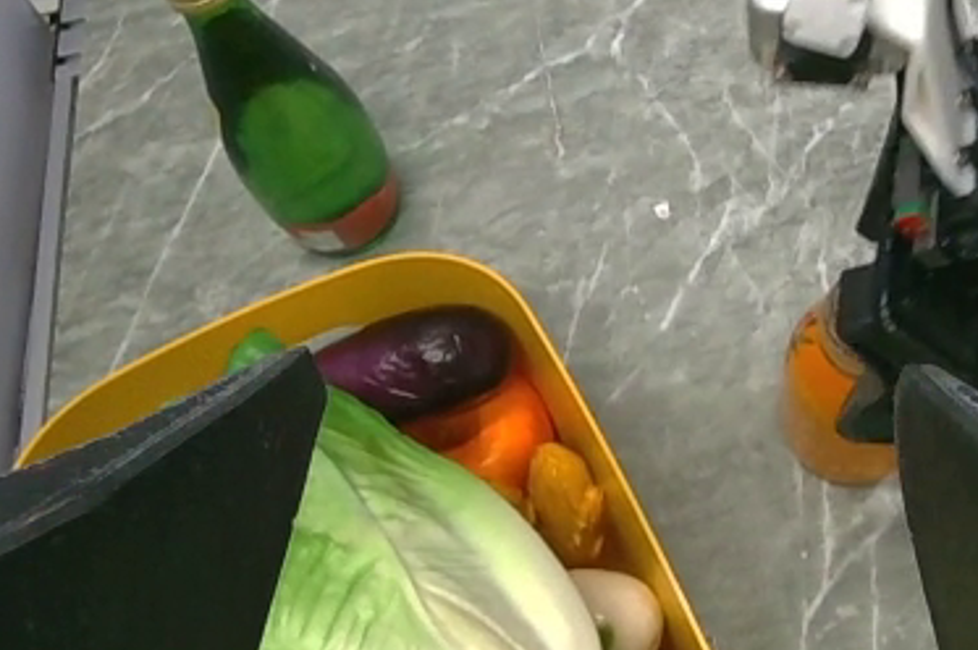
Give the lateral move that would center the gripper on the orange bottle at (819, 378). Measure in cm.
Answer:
7.2 centimeters right
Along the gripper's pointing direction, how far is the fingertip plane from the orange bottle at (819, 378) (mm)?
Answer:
137 millimeters
